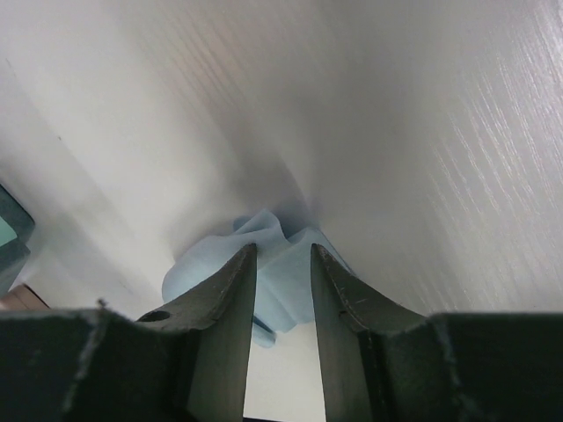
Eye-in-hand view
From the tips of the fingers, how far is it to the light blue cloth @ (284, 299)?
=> about 0.055 m
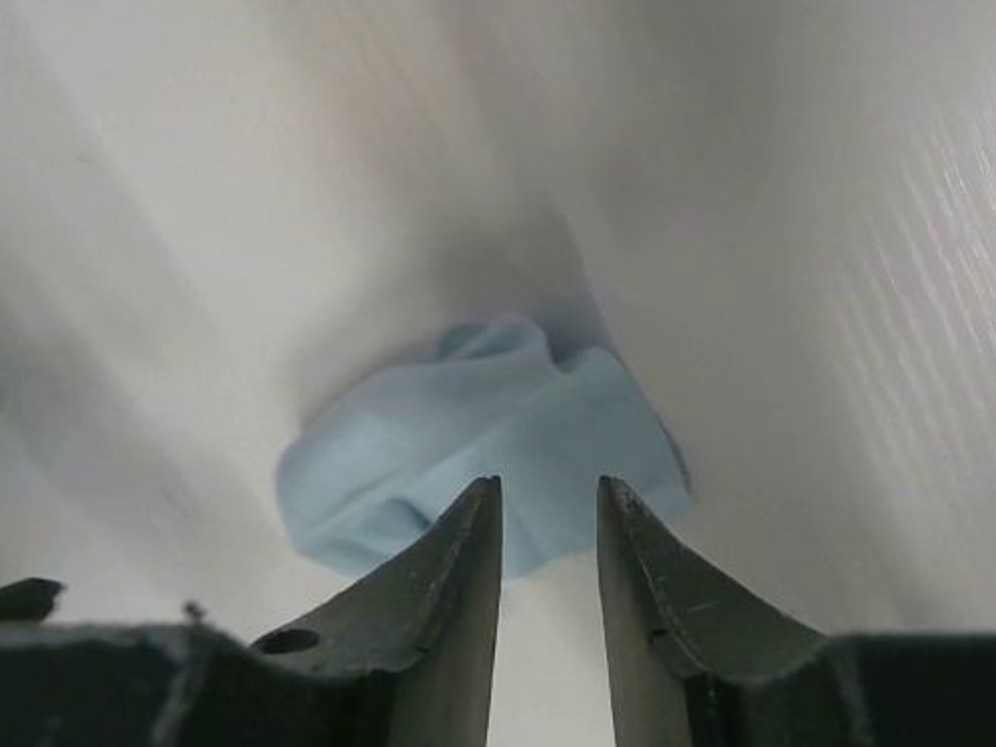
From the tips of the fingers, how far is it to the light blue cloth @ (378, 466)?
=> about 0.081 m
